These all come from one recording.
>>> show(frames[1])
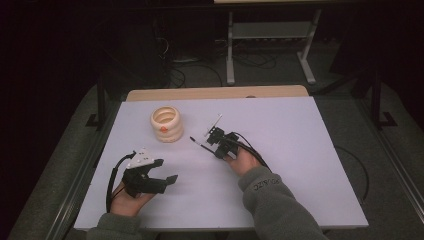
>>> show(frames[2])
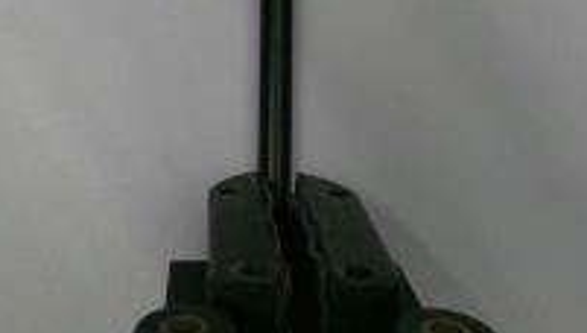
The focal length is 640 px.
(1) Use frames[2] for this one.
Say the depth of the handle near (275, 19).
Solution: 4.7in.
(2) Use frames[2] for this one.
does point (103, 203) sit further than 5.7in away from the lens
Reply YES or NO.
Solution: NO.
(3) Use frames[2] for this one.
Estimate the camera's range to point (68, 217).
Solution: 4.4in.
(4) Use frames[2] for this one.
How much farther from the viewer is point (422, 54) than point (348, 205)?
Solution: 1.3in.
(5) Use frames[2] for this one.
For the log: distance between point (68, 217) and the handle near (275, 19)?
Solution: 2.1in.
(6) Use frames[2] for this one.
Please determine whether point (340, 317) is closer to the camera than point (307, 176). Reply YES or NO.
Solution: YES.
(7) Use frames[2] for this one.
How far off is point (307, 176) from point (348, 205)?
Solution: 1.0in.
